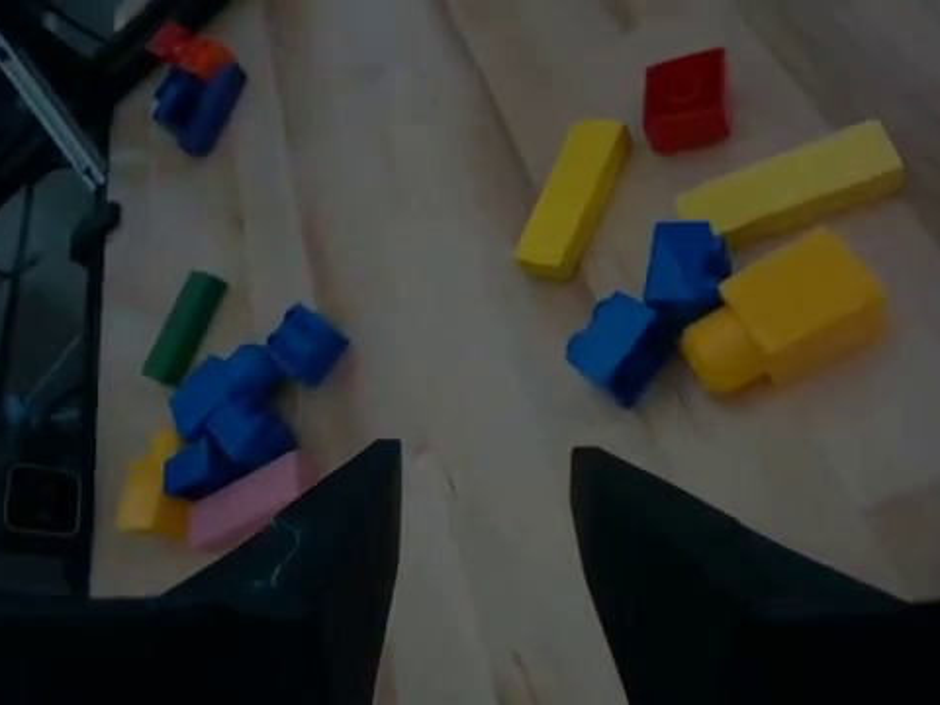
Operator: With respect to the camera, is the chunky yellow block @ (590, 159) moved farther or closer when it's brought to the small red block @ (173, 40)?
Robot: farther
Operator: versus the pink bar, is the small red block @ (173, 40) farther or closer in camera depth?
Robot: farther
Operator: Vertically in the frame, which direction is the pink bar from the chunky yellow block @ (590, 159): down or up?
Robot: down
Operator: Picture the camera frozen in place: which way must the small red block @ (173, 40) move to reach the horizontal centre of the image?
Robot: right
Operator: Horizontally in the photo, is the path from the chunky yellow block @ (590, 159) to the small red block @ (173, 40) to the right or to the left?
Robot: left
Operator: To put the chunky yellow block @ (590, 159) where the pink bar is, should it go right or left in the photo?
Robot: left
